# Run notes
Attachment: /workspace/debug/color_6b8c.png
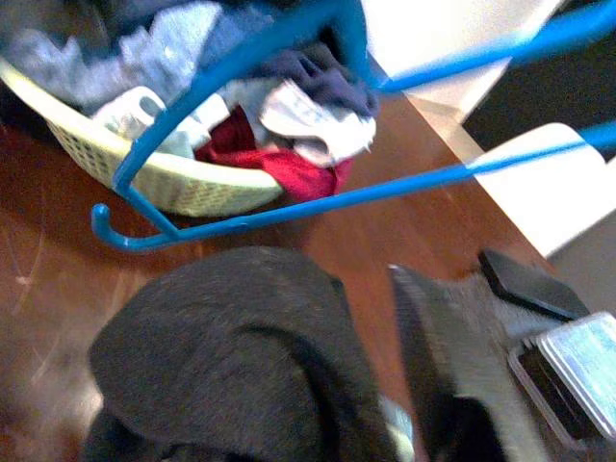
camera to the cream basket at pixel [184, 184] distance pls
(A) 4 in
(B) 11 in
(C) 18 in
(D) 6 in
B
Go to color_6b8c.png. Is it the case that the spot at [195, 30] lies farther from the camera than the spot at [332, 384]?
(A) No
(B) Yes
B
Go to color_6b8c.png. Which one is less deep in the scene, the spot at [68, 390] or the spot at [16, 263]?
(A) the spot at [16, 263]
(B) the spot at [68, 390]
B
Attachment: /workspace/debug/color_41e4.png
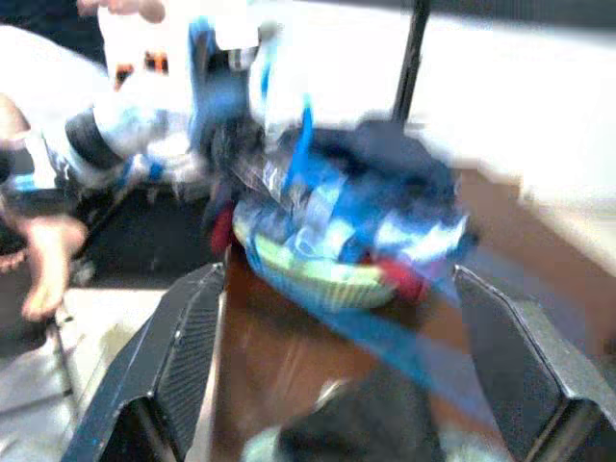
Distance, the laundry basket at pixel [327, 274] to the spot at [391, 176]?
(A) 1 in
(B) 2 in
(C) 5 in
C
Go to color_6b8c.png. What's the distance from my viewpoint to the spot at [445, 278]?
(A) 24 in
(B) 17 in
B
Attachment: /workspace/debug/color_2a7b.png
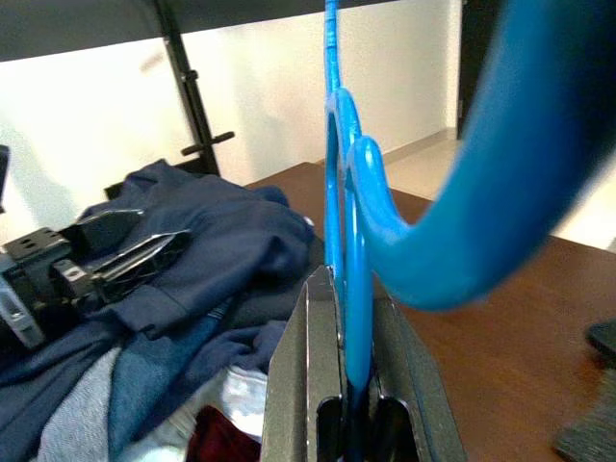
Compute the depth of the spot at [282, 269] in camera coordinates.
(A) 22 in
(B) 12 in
B
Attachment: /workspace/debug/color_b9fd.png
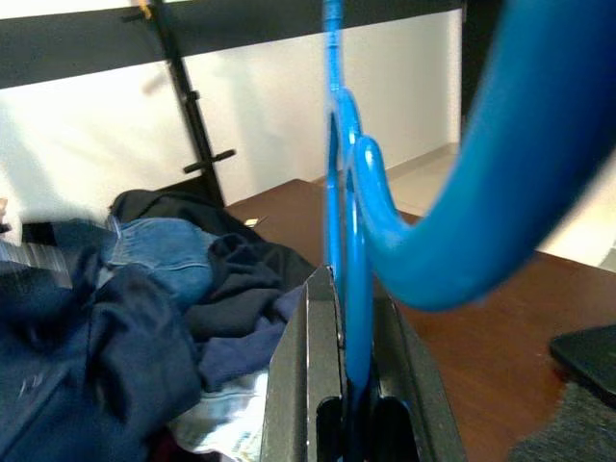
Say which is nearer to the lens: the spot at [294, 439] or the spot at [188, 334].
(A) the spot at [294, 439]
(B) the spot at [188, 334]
A
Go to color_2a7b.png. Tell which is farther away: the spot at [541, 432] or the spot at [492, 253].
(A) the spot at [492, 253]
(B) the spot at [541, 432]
B
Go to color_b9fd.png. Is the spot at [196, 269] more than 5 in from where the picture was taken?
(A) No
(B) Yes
B
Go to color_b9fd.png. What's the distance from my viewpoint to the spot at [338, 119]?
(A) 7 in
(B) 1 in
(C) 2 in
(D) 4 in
D
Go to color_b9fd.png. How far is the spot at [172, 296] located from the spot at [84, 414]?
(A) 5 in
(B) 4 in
B
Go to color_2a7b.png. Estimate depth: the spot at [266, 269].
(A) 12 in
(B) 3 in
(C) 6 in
A
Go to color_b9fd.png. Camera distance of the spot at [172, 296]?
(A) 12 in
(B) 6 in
A
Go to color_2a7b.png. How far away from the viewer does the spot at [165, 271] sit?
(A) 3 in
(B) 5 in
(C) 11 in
C
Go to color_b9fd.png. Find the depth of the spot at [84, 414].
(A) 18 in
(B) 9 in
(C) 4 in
B
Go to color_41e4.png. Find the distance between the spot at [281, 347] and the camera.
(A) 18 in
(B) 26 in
A
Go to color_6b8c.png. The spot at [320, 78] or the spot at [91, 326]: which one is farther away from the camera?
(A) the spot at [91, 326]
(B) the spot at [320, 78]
B
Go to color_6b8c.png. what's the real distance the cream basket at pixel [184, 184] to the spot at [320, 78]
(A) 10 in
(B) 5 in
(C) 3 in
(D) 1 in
B
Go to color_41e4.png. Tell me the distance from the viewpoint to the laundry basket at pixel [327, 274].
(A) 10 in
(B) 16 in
B
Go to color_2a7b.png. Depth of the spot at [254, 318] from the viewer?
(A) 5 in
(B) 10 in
B
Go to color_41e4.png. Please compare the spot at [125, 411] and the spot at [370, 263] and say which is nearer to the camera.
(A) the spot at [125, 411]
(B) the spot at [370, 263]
A
